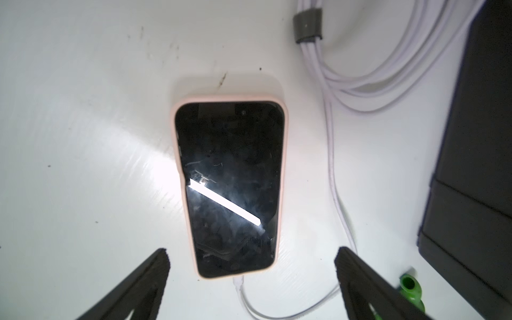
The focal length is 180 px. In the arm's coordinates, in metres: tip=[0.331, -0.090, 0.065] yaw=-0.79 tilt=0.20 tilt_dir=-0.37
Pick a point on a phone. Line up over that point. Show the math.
Phone: pixel (230, 188)
Where the gripper would land: (241, 200)
Error right in the image ~ -0.009 m
Error up in the image ~ 0.011 m
Image right, in the arm's axes = (cos(yaw), sin(yaw)) = (cos(-0.79), sin(-0.79)) = (0.704, -0.710)
Image up, in the arm's axes = (-sin(yaw), cos(yaw)) = (0.710, 0.704)
Move = error right * image right + error up * image up = -0.009 * (0.704, -0.710) + 0.011 * (0.710, 0.704) = (0.001, 0.014) m
Target = tip + move = (0.331, -0.090) + (0.001, 0.014) = (0.332, -0.076) m
Length of the move = sqrt(0.001**2 + 0.014**2) = 0.014 m
Lined up before the move (within 0.02 m)? 0.014 < 0.02, so yes
